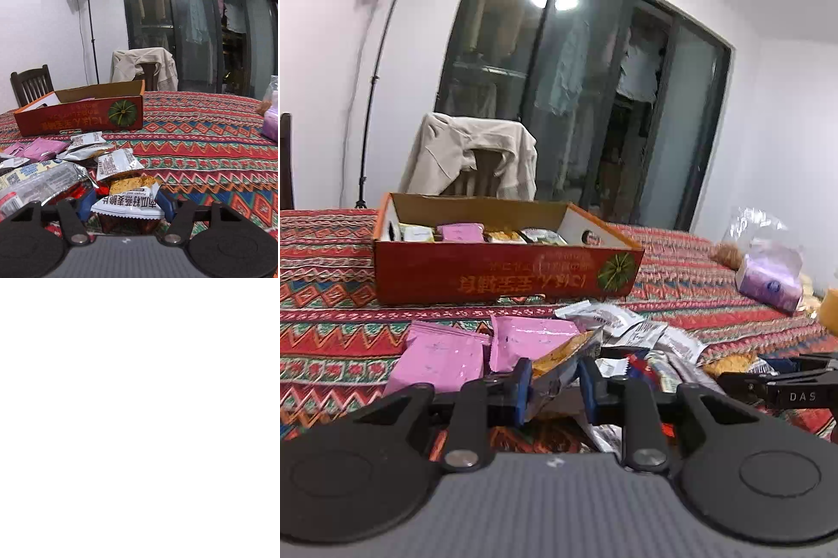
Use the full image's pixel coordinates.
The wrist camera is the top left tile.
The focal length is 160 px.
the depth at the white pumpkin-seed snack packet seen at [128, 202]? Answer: Seen from the camera, the white pumpkin-seed snack packet seen at [128, 202] lies at a depth of 0.116 meters.
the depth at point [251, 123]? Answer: Seen from the camera, point [251, 123] lies at a depth of 0.342 meters.
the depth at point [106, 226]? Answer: Seen from the camera, point [106, 226] lies at a depth of 0.133 meters.
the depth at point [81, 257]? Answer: Seen from the camera, point [81, 257] lies at a depth of 0.039 meters.
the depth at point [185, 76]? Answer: Seen from the camera, point [185, 76] lies at a depth of 2.006 meters.
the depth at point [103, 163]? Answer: Seen from the camera, point [103, 163] lies at a depth of 0.191 meters.
